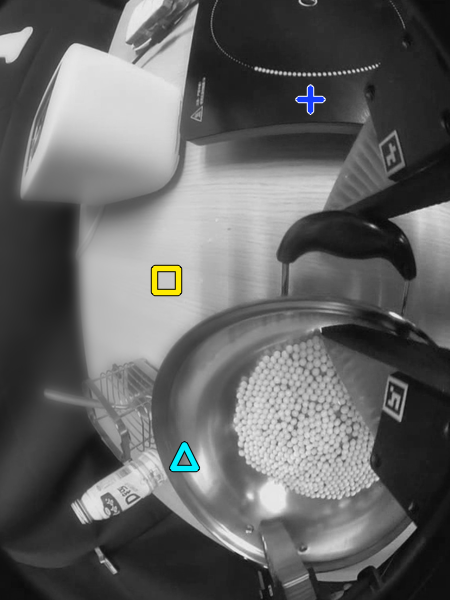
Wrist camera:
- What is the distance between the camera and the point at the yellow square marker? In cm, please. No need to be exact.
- 28 cm
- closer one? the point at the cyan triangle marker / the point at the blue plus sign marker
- the point at the blue plus sign marker
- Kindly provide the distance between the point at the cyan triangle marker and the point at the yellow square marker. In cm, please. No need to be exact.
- 18 cm
